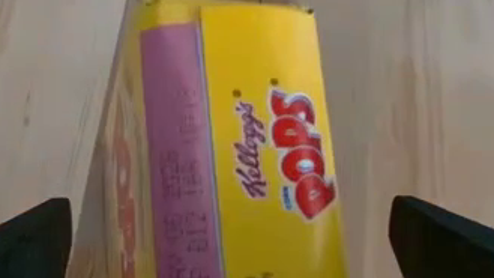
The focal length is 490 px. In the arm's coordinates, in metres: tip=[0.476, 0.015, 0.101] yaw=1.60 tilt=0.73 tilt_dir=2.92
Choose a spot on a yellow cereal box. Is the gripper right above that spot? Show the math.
Yellow cereal box: at (236, 236)
Going straight down, the gripper lands at: (237, 215)
Offset right in the image ≈ -0.007 m
Offset up in the image ≈ -0.007 m
Image right, in the arm's axes = (cos(yaw), sin(yaw)) = (cos(1.60), sin(1.60)) = (-0.029, 1.000)
Image up, in the arm's axes = (-sin(yaw), cos(yaw)) = (-1.000, -0.029)
Move = offset right * image right + offset up * image up = -0.007 * (-0.029, 1.000) + (-0.007) * (-1.000, -0.029) = (0.007, -0.007) m
Target = tip + move = (0.476, 0.015) + (0.007, -0.007) = (0.483, 0.008) m
Distance to move = sqrt(0.007^2 + (-0.007)^2) = 0.010 m
Lined up (within 0.02 m)? 0.010 < 0.02, so yes
